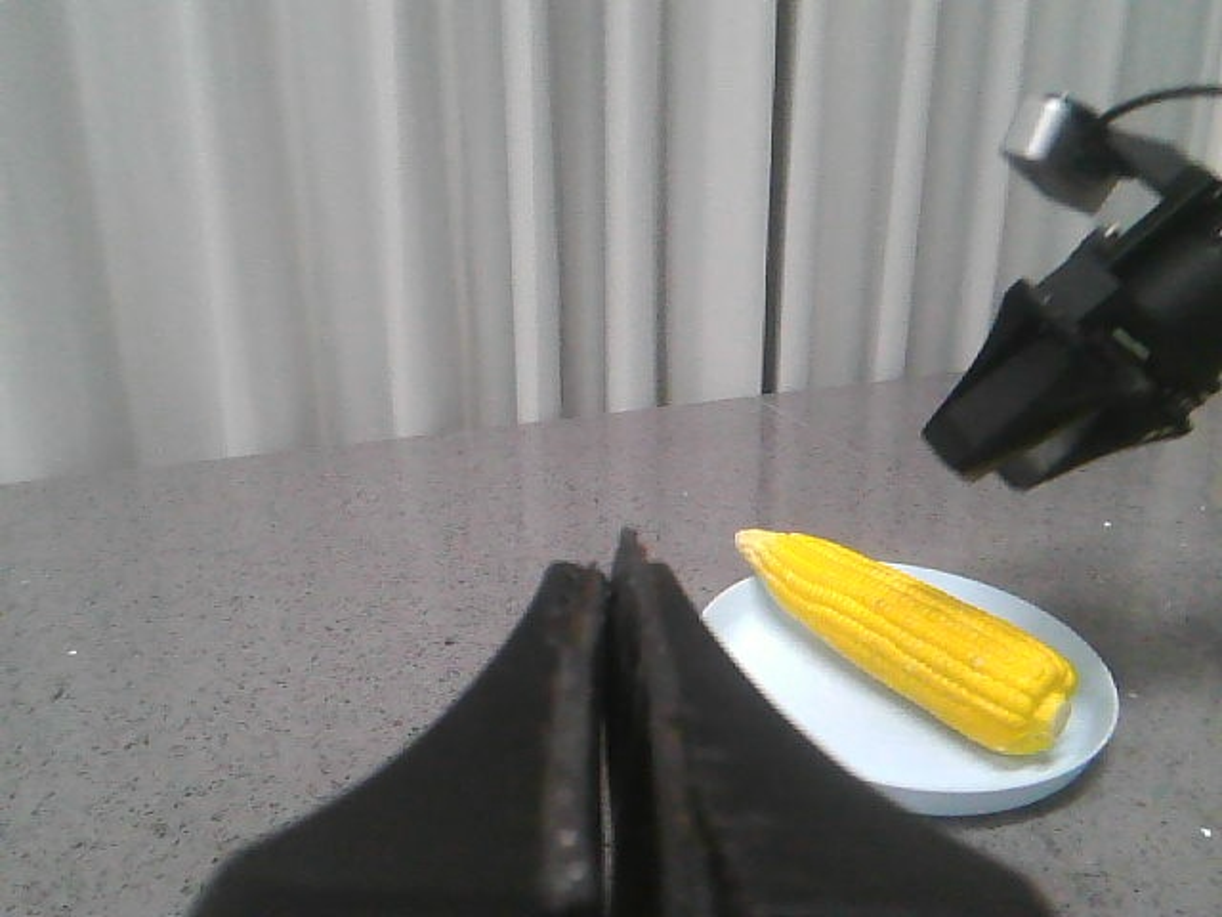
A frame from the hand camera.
Is the corn less or more of a hazard to an arm working on the left side of the view than to one on the right? less
Suppose the photo fades out column by column, beginning on the right. Is the corn gone before the middle of the picture? yes
